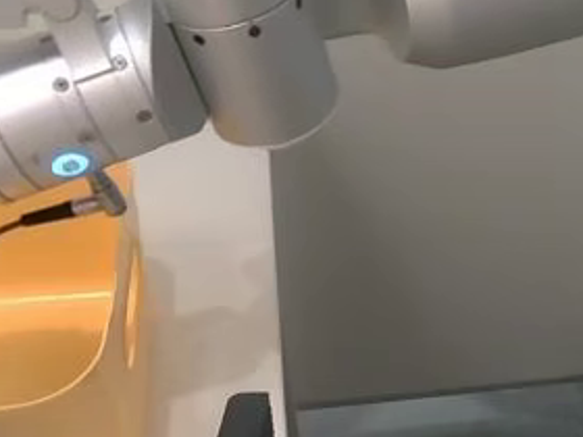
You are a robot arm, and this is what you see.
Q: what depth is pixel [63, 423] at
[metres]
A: 0.349 meters.
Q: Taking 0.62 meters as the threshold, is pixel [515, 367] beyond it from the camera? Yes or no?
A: Yes.
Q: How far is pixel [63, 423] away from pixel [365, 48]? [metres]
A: 0.590 meters.
